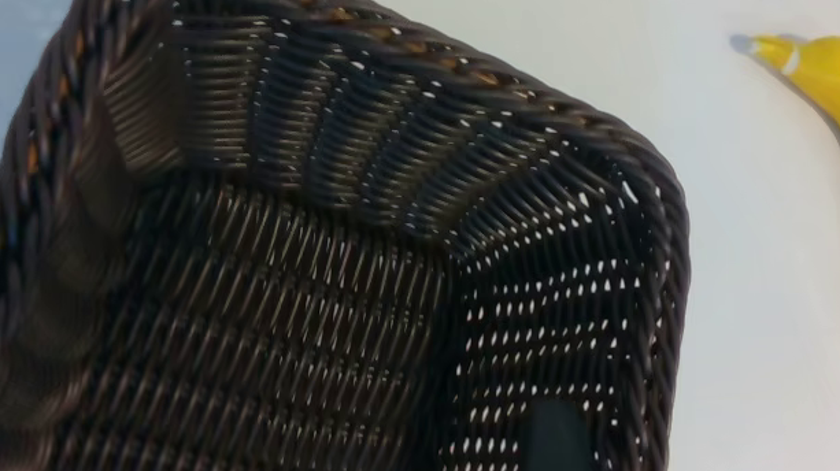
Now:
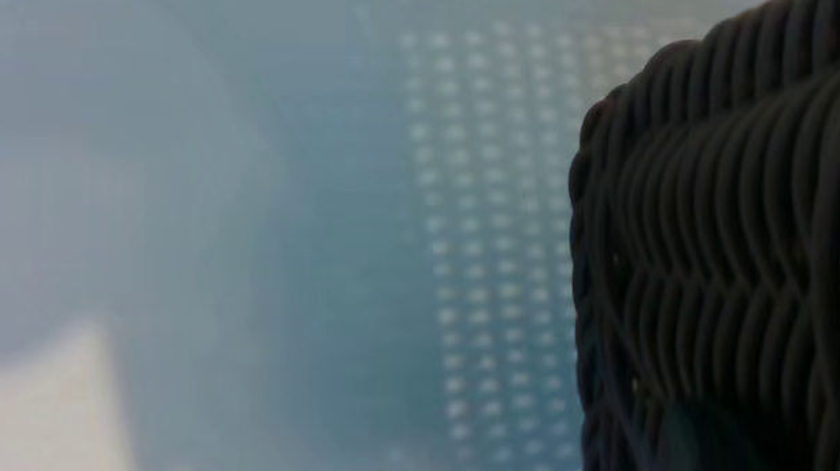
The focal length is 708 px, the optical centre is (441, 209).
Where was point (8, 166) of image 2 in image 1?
out of view
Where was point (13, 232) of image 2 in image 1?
out of view
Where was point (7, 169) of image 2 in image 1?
out of view
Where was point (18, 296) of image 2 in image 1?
out of view
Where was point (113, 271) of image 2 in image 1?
out of view
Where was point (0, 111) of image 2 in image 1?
out of view
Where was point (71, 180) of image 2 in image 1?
out of view
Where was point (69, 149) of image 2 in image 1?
out of view
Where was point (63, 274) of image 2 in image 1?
out of view
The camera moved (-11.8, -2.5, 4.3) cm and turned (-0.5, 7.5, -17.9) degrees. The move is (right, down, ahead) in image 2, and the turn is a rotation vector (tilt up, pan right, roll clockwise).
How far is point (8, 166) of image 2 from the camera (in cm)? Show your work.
In image 1: out of view, so can't triangulate
Estimated depth ~ 17.9 cm
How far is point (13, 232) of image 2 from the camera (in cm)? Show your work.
In image 1: out of view, so can't triangulate
Estimated depth ~ 18.0 cm
